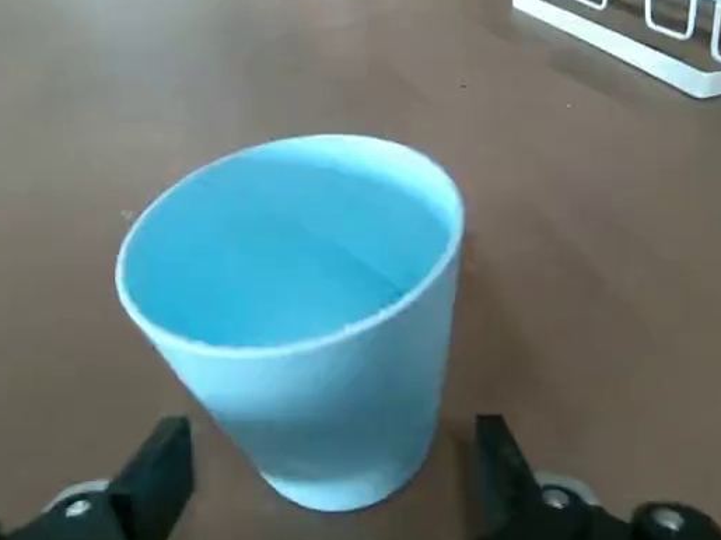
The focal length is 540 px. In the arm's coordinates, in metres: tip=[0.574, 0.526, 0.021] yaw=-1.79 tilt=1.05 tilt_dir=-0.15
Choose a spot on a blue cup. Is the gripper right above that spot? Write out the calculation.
Blue cup: pixel (289, 274)
Where the gripper would land: (346, 456)
Offset right in the picture ≈ -0.011 m
Offset up in the picture ≈ 0.032 m
Picture right, in the arm's axes = (cos(yaw), sin(yaw)) = (cos(-1.79), sin(-1.79)) = (-0.217, -0.976)
Picture up, in the arm's axes = (-sin(yaw), cos(yaw)) = (0.976, -0.217)
Move = offset right · picture right + offset up · picture up = -0.011 · (-0.217, -0.976) + 0.032 · (0.976, -0.217) = (0.034, 0.004) m
Target = tip + move = (0.574, 0.526) + (0.034, 0.004) = (0.608, 0.530) m
Distance to move = √(0.034² + 0.004²) = 0.034 m
Lined up (within 0.02 m)? 0.034 ≥ 0.02, so no
